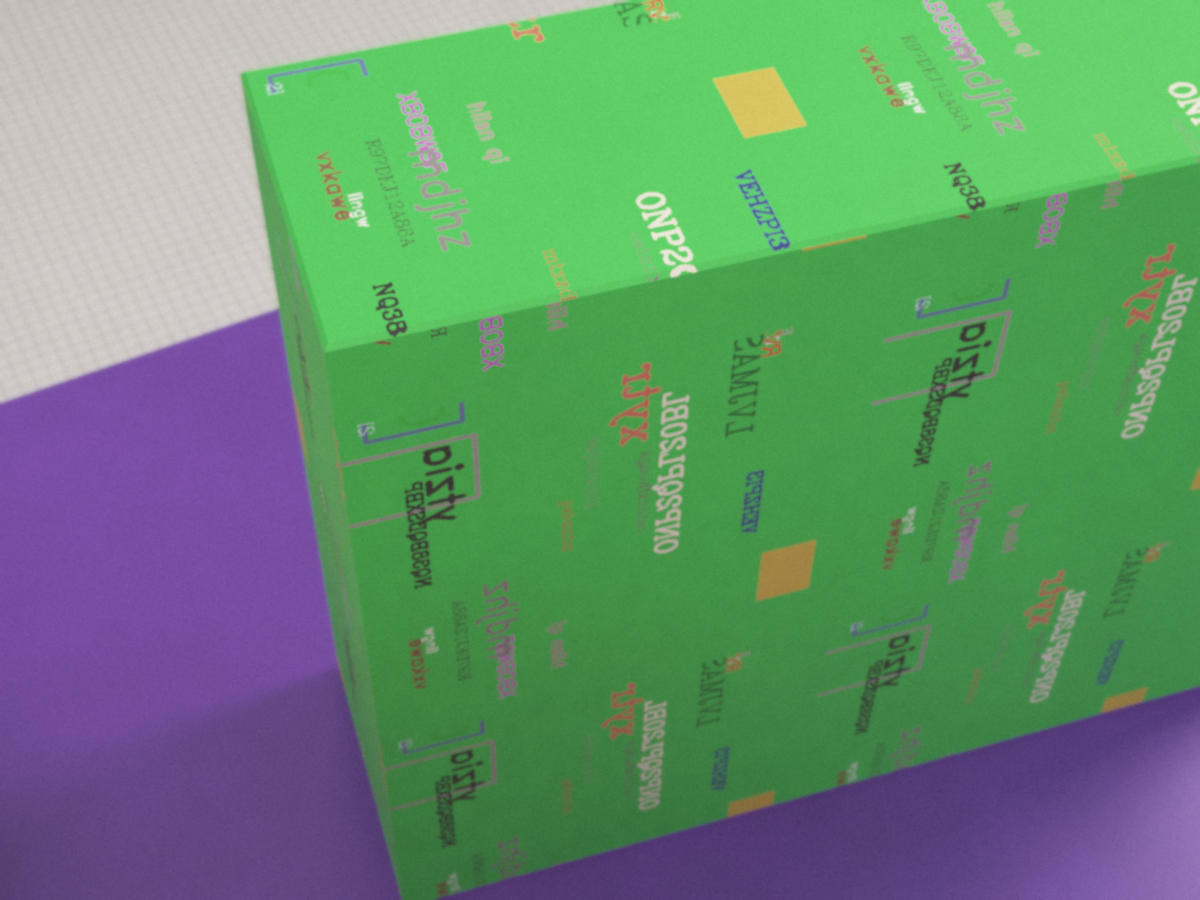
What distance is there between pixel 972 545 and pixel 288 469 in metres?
0.180

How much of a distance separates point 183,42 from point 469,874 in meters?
1.286

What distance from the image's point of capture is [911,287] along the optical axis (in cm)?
28.7

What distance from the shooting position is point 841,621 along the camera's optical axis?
35.4 cm

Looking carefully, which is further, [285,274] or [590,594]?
[590,594]

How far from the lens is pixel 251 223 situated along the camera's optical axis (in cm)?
142.6

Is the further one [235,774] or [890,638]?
[235,774]

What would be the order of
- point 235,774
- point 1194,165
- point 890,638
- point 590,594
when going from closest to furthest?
point 1194,165, point 590,594, point 890,638, point 235,774

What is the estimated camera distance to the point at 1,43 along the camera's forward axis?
1556 mm

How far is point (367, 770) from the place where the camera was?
403mm

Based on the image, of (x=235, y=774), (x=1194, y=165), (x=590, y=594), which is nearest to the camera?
(x=1194, y=165)

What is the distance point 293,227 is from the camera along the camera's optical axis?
10.74 inches

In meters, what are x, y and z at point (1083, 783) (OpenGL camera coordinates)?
(0.102, -0.071, -0.406)

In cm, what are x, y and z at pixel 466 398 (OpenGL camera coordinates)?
(-1.9, 0.7, -27.5)

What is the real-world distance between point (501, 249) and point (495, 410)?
0.079ft

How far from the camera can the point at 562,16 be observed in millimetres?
304

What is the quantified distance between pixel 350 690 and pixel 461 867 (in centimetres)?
4.4

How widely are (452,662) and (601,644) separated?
27 mm

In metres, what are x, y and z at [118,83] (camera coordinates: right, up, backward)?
(-0.383, 0.291, -1.526)

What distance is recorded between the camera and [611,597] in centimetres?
32.4

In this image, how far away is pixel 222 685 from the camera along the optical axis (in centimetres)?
41.9

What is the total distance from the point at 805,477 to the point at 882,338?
0.032 meters

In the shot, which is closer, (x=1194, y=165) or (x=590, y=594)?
(x=1194, y=165)
